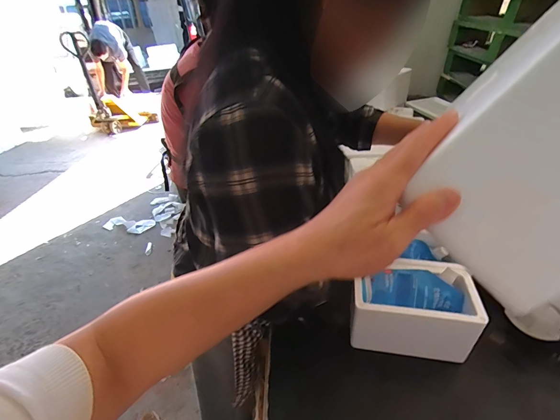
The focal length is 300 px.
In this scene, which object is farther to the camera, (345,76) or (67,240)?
(67,240)

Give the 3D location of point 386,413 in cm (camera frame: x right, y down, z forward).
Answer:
(19.1, 36.7, 54.9)

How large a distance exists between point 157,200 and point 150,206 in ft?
0.261

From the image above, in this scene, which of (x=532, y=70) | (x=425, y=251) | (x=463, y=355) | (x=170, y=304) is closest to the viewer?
(x=532, y=70)

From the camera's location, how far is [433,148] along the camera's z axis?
0.731 feet

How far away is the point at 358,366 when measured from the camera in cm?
59.9

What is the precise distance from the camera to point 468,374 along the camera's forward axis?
0.575m

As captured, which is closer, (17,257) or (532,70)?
(532,70)

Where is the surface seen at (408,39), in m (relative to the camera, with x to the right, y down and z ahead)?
(0.166, -0.222, 0.395)

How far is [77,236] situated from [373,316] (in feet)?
7.687

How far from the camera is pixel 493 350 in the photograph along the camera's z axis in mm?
613

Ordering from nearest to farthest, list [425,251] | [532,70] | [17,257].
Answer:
[532,70] → [425,251] → [17,257]

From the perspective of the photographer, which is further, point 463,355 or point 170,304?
point 463,355

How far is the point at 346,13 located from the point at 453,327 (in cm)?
53.4

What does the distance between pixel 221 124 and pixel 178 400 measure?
1.370 metres

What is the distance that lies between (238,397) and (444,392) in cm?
49.4

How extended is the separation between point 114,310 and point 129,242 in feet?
6.795

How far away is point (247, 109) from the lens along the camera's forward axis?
0.356 metres

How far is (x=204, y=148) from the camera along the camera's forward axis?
40.0cm

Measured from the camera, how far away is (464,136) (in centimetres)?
21.1

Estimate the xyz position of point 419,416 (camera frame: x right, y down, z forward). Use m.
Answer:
(0.246, 0.366, 0.539)

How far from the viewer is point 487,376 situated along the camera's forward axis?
566 millimetres

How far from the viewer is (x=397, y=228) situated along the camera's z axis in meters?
0.209
